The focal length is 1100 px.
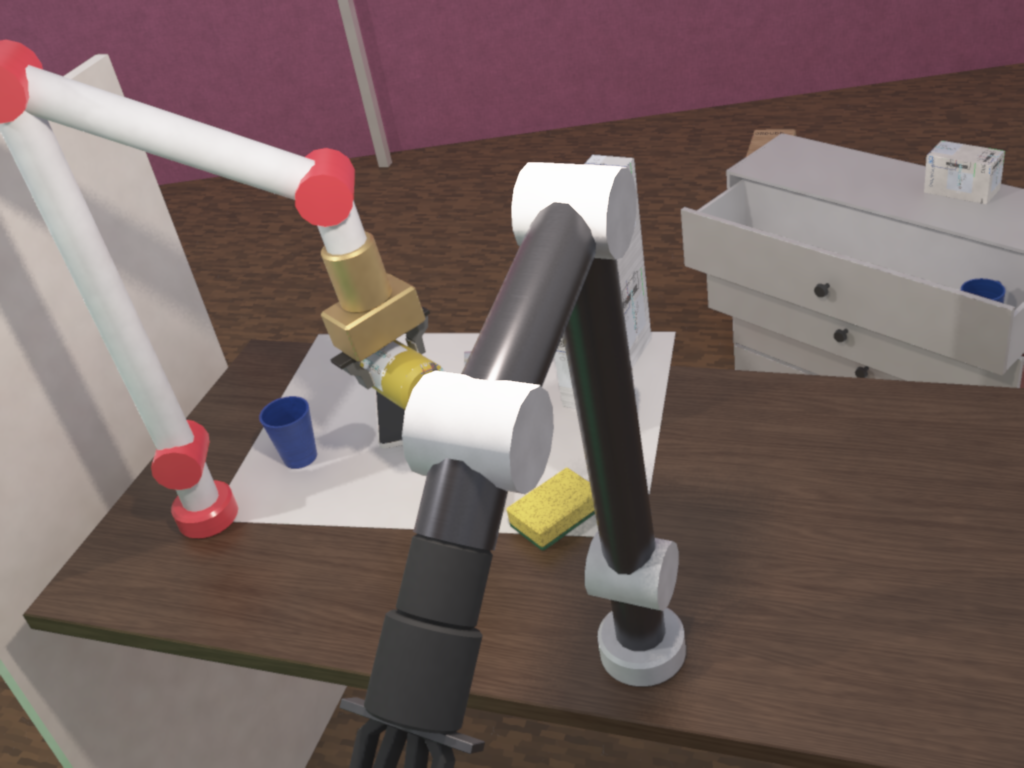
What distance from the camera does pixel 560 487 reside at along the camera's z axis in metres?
1.321

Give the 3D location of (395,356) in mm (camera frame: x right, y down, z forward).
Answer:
(-135, -32, 1271)

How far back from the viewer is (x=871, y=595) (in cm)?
115.8

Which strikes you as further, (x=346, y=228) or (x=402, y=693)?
(x=346, y=228)

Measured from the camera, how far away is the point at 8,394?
4.560 feet

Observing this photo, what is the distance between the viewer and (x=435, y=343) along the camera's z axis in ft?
5.471

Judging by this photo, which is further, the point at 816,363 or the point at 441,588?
the point at 816,363

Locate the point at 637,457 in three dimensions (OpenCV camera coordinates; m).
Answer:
(0.109, 0.064, 0.952)

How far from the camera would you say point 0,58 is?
1.042 metres

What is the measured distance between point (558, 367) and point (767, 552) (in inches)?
15.03

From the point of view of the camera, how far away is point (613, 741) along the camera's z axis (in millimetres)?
2117

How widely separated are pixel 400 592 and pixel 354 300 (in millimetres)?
599

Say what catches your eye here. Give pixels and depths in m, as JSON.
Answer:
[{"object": "cup", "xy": [290, 430], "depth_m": 1.428}]

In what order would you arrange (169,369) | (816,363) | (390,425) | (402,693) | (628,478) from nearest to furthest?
(402,693) < (628,478) < (390,425) < (169,369) < (816,363)

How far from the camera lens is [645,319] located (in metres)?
1.554

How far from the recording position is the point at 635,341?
1.534m

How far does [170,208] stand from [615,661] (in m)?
3.730

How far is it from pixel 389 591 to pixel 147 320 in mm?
637
